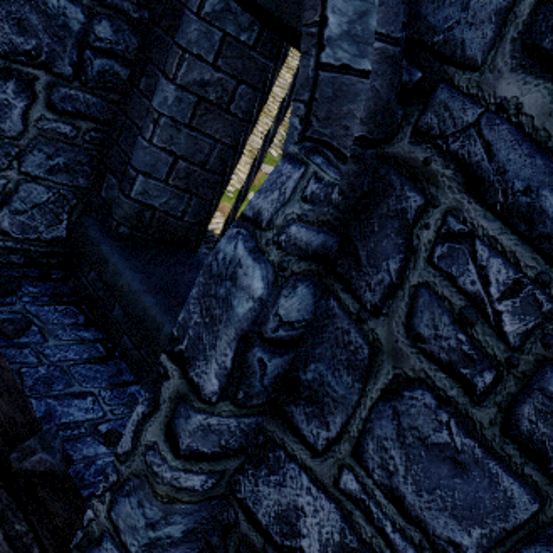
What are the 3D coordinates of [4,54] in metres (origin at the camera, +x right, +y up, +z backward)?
(-1.67, 1.37, -4.06)

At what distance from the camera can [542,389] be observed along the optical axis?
1.29 m

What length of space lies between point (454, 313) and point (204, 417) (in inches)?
37.1

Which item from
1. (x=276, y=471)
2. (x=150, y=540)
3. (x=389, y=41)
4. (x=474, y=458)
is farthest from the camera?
(x=150, y=540)

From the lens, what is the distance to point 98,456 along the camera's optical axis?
367 centimetres

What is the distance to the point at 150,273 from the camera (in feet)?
14.0

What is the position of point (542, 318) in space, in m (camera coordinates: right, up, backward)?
(0.69, -0.11, -1.30)

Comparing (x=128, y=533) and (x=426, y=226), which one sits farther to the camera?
(x=128, y=533)

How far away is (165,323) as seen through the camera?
12.6 ft

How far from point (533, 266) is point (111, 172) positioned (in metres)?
3.95

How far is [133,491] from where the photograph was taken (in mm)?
2138

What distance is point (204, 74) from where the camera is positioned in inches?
161

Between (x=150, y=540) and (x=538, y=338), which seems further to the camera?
(x=150, y=540)

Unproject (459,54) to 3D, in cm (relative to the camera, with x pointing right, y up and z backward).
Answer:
(52, 61, -151)

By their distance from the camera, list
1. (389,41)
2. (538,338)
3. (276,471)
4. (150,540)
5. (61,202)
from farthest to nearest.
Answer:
(61,202)
(150,540)
(276,471)
(389,41)
(538,338)

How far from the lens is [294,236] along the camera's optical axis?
1.72 m

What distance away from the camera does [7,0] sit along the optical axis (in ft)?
12.8

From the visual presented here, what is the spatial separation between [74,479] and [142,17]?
3.21 metres

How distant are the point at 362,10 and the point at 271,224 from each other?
0.67 metres

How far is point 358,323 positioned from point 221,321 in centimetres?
44

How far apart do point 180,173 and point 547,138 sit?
339 centimetres

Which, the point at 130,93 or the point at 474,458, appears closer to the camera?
the point at 474,458

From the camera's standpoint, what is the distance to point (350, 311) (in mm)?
1744
